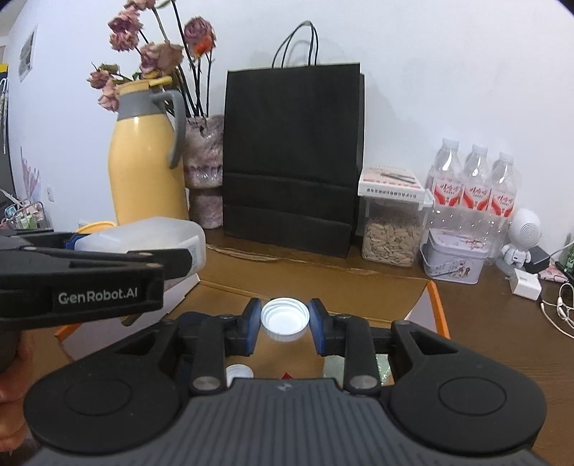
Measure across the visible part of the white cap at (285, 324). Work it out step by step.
Real size ~ 2.3 cm
Edge pixels: (285, 297), (285, 342)
Apparent size = 342 - 297 = 45 px
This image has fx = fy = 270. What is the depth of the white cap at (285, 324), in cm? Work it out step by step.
Distance from the camera = focal length * real size / apparent size = 270 * 2.3 / 45 = 13.8 cm
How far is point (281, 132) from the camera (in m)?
0.431
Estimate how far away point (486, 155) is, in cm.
37.5
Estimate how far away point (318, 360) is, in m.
0.262
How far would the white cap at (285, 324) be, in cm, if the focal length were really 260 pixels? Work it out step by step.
Distance from the camera = focal length * real size / apparent size = 260 * 2.3 / 45 = 13.3 cm
